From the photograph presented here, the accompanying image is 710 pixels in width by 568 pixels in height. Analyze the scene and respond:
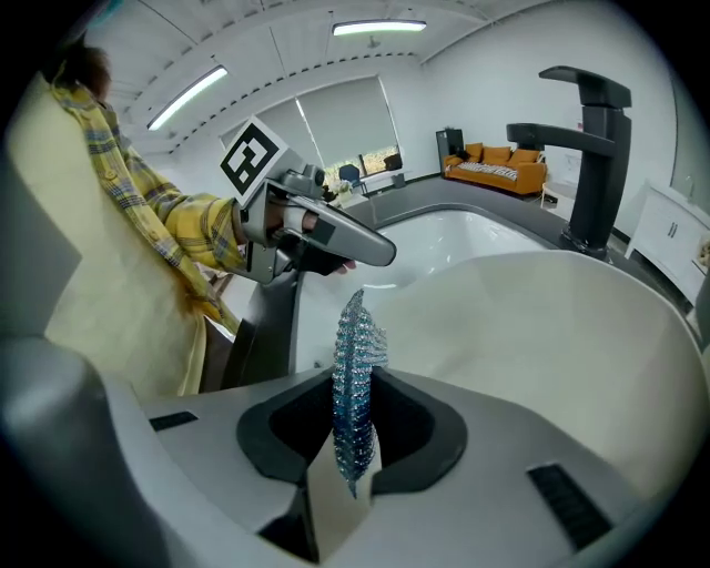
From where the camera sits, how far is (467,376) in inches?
6.07

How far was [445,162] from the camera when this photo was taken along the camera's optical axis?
2484mm

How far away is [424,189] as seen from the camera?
38.1cm

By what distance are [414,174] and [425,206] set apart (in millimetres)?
3812

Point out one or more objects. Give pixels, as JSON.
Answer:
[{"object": "tall black faucet", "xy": [589, 144]}]

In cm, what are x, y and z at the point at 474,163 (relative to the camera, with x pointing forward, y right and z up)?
(212.0, 199.3, 200.5)

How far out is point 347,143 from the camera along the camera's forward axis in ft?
9.185

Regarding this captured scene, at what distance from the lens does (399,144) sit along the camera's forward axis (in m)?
2.786

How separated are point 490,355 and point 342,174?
353.9 cm

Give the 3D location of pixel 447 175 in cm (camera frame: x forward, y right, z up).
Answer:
(258.1, 170.6, 198.6)

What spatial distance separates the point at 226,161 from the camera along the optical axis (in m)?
0.125

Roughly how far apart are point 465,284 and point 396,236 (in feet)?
0.497

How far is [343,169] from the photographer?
9.375 feet

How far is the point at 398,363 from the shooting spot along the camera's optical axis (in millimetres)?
175

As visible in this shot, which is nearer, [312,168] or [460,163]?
[312,168]

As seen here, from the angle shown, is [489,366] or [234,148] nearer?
[234,148]

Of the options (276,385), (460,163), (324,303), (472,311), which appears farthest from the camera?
(460,163)

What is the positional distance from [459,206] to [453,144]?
356.9 centimetres
